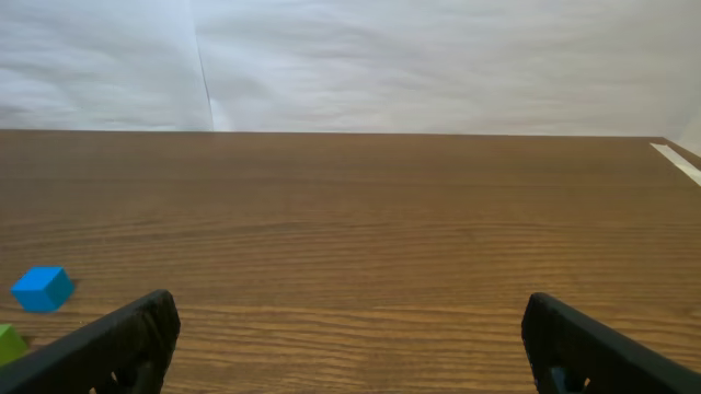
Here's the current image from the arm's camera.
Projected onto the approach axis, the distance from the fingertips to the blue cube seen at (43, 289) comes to 0.15 metres.
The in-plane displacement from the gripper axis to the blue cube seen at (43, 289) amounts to 0.25 metres left and 0.13 metres down.
